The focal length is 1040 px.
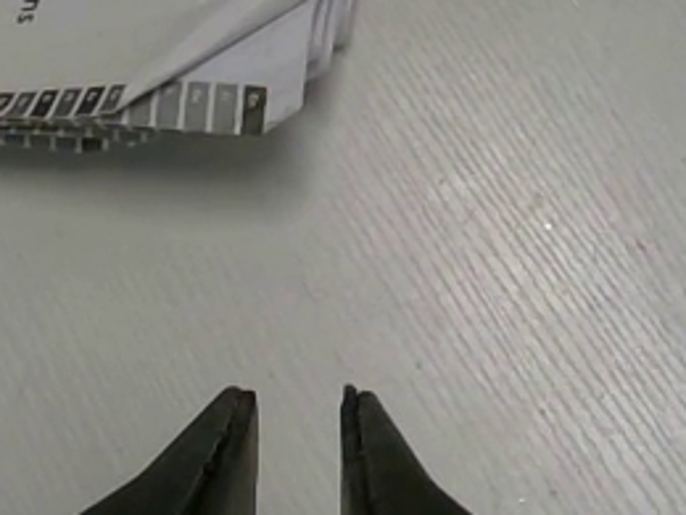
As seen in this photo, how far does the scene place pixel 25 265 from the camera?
319 mm

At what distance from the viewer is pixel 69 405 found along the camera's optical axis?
30.9 centimetres

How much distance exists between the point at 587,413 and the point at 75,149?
16.8 centimetres

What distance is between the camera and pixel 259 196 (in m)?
0.318

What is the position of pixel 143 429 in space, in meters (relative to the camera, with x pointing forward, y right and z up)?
(0.306, -0.059, -0.051)

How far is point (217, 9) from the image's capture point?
281 mm

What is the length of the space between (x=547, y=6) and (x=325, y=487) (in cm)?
16.2

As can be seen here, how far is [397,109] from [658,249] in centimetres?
8.9

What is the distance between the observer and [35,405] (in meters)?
0.310

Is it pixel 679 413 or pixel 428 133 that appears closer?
pixel 679 413

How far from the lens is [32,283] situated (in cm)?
31.8

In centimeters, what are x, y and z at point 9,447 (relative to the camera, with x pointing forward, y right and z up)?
(30.8, -10.0, -5.7)

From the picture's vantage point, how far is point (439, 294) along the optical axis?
0.308 meters

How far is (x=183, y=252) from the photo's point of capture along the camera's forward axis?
1.038 feet

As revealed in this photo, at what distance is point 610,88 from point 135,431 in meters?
0.177

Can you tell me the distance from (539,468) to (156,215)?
0.138 metres

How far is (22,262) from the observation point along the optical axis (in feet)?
1.049

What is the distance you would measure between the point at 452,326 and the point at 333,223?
0.156 feet

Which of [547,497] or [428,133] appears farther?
[428,133]

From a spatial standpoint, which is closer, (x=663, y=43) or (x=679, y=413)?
(x=679, y=413)

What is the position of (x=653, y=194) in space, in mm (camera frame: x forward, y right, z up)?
(309, 92, 19)
